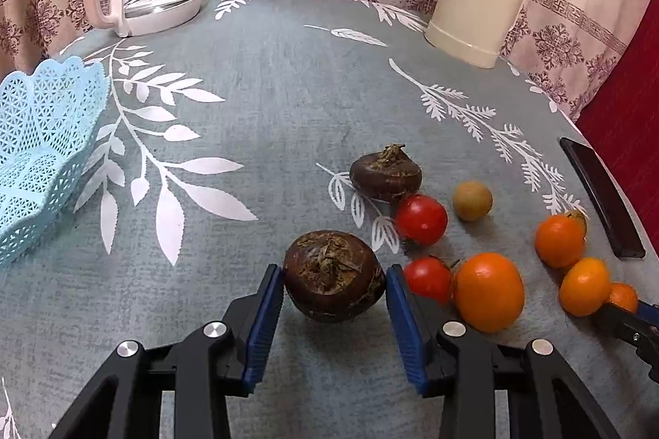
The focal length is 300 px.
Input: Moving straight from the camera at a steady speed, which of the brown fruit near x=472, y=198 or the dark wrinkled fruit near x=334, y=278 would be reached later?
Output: the brown fruit
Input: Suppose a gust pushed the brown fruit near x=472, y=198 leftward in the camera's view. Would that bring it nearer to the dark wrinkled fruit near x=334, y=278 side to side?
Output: yes
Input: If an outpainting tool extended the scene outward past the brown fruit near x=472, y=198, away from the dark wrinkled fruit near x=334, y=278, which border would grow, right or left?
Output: right
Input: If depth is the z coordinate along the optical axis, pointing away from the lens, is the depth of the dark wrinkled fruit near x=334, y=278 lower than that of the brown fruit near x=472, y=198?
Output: yes
